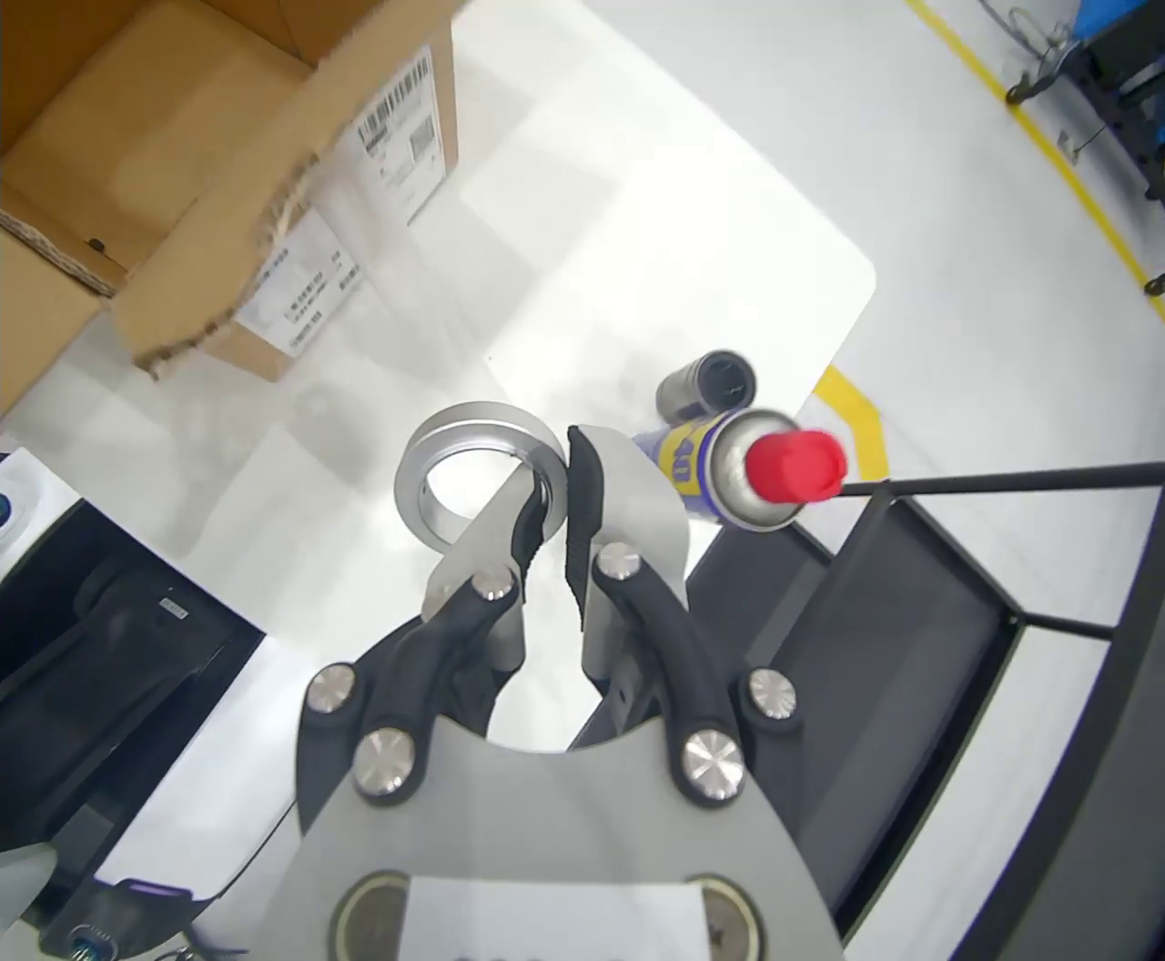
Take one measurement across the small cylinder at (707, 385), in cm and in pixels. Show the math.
Actual size ≈ 8.0 cm
Opposite edges: (656, 401), (753, 372)
Apparent size = √((753 - 656)² + (401 - 372)²) = 101 px
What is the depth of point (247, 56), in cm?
31.5
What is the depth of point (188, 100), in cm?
30.7
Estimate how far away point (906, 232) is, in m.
1.229
